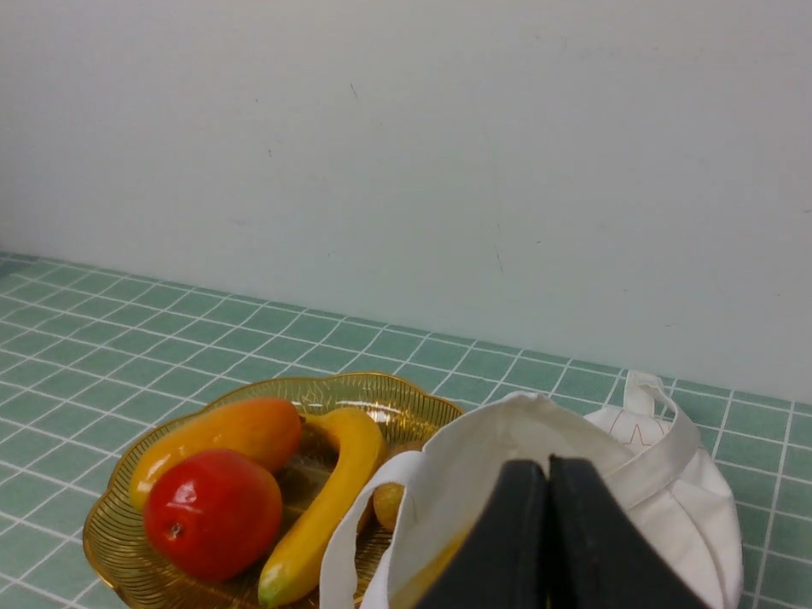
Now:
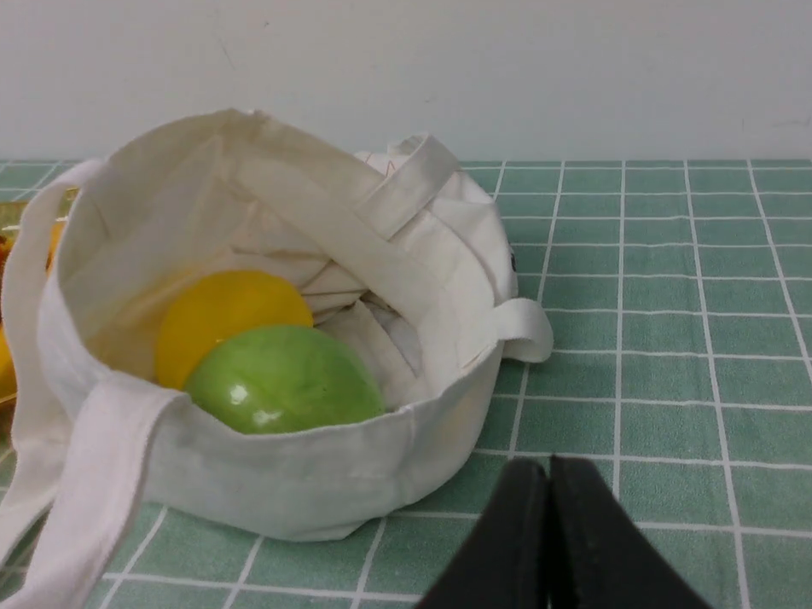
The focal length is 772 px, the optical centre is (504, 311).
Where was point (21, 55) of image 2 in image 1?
[334, 235]
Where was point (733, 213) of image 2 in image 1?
out of view
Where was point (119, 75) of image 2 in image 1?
[407, 262]
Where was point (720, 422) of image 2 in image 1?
out of view
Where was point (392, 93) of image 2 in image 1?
[638, 316]
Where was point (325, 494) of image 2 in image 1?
out of view
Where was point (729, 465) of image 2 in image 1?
out of view
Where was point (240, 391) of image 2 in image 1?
out of view
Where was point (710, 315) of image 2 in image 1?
out of view
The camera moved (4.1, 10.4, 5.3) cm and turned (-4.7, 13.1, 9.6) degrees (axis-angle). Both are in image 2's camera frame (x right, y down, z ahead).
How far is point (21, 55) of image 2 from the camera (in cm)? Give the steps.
In image 1: (334, 235)
Lens distortion: small
Corrected for the turn = (334, 235) rotated by (4.7, -13.1, -9.6) degrees = (116, 209)
Disparity in y = 209 − 55 = 154 px
Pixels from centre = 209 − 311 = -102 px
Depth = (focal length × move down − pixels from centre × move ahead) / disparity = (772 × 10.4 − (-102) × 5.3) / 154 = (8028.8 − (-540.6)) / 154 = 8569.4 / 154 = 55.6 cm
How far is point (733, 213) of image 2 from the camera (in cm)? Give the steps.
In image 1: out of view, so can't triangulate
Depth by eye ≈ 49.5 cm
